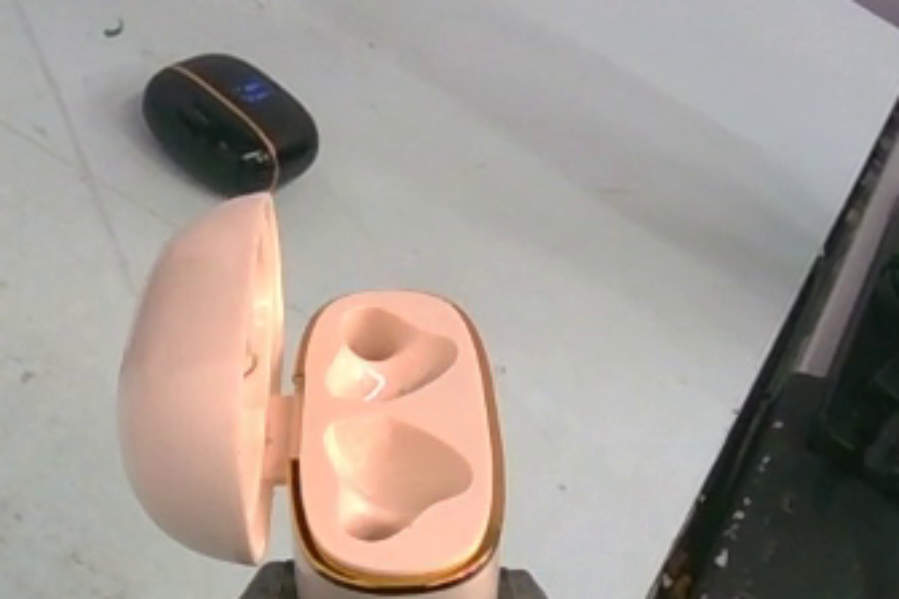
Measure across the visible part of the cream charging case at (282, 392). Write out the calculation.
Real size ≈ 5.0 cm
Opposite edges: (153, 271), (496, 593)
Size in pixels = √((496 - 153)² + (593 - 271)²) = 470 px
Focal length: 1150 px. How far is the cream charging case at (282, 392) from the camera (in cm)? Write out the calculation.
Distance = focal length × real size / size in pixels = 1150 × 5.0 / 470 = 12.2 cm
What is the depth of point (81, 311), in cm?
31.7
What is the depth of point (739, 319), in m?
0.414
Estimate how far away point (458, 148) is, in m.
0.422
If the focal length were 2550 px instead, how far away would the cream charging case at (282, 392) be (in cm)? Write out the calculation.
Distance = focal length × real size / size in pixels = 2550 × 5.0 / 470 = 27.1 cm
